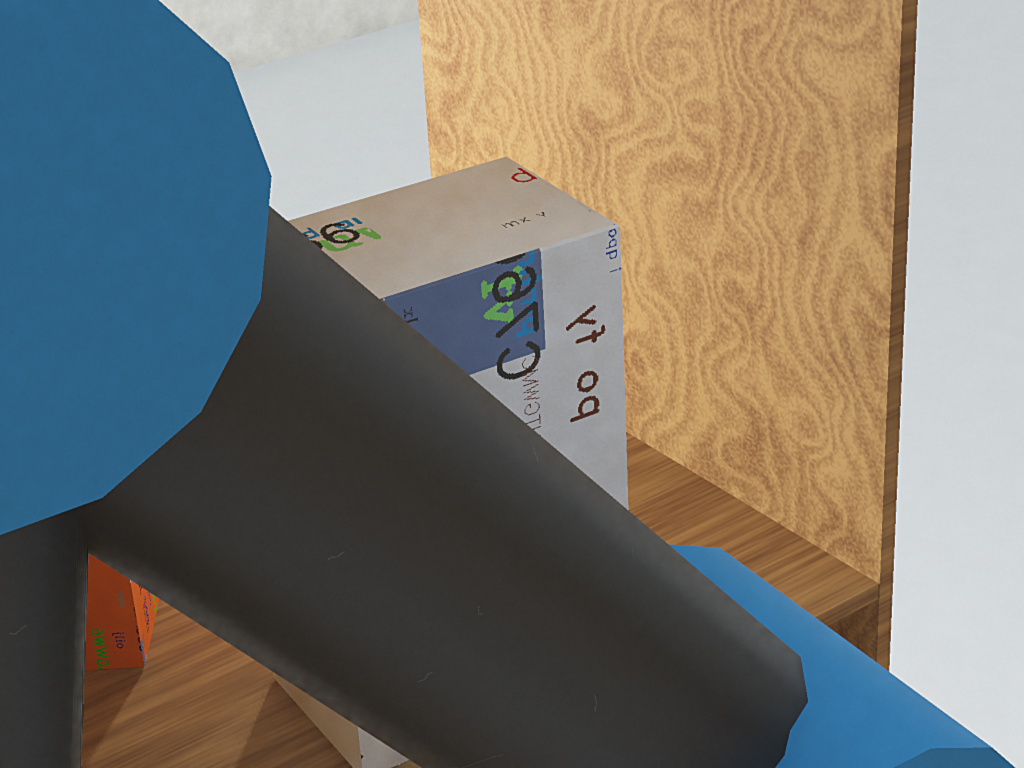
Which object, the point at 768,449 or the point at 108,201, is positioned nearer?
the point at 108,201

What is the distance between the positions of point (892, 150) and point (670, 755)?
0.27 metres

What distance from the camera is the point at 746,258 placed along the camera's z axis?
70.9 cm

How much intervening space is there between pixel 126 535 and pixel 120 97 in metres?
0.08

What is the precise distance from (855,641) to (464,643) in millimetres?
375

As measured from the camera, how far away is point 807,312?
2.272 feet

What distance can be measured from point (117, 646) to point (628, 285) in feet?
0.72

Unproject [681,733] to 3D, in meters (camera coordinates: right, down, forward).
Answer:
(0.032, 0.067, 0.416)

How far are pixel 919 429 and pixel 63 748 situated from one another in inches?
112.10

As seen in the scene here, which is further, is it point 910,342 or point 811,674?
point 910,342

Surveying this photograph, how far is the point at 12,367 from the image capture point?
0.30m

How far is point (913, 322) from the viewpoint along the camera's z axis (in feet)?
11.18

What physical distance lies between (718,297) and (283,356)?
402mm

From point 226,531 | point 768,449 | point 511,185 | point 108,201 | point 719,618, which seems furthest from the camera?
point 768,449

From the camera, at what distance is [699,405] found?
758mm

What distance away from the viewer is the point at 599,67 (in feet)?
2.42

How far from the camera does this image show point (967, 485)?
117.83 inches

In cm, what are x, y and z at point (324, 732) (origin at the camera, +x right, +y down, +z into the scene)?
(-5.6, 10.4, 65.4)

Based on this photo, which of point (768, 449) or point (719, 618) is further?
point (768, 449)

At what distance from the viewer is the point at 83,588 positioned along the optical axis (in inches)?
14.10

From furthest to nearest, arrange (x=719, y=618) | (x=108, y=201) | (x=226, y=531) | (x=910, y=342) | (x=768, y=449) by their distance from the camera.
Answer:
(x=910, y=342)
(x=768, y=449)
(x=719, y=618)
(x=226, y=531)
(x=108, y=201)

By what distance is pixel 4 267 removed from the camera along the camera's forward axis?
0.29 m

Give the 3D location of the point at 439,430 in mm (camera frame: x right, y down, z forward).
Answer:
(-12, 8, 368)
